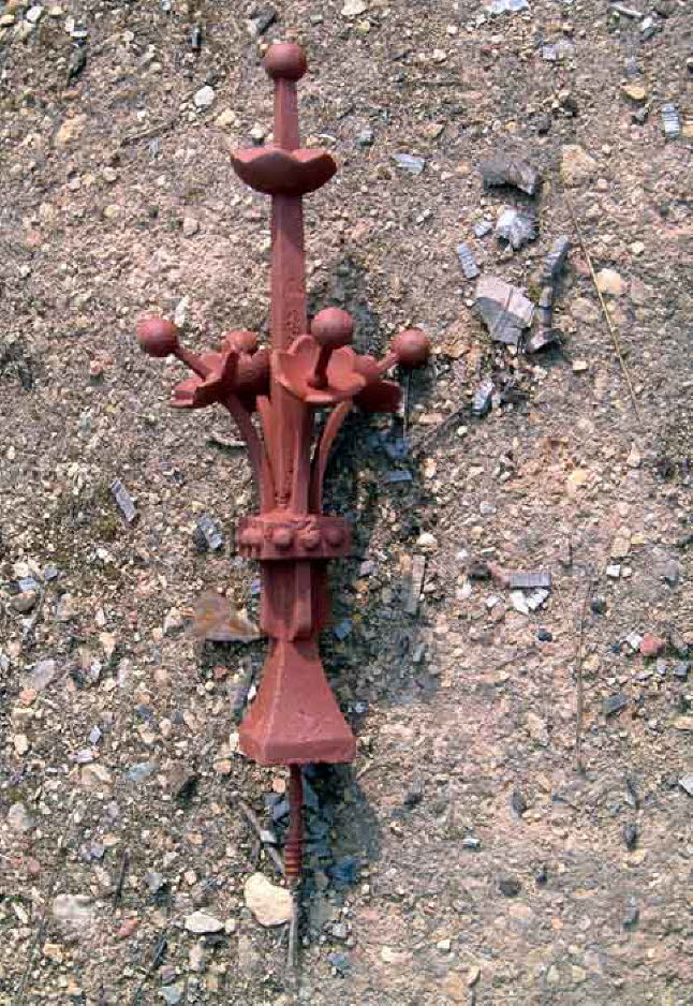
Input: need width of the dark slate fragment seen at x=503, y=309
In inches, please.
Output: 1 in
Input: What's the biggest dimension of the screw thread on shaft seen at x=294, y=827, in inches?
Output: 3 in
Input: Give me a length estimate for the dry stick seen at x=604, y=308. In inches, please.
Output: 6 in
Input: The length of the dark slate fragment seen at x=503, y=309 is what, in inches?
Output: 2 in
Input: how long is the rust-coloured finial seen at x=285, y=448 actually, not in the image
In inches, please.
Output: 19 in
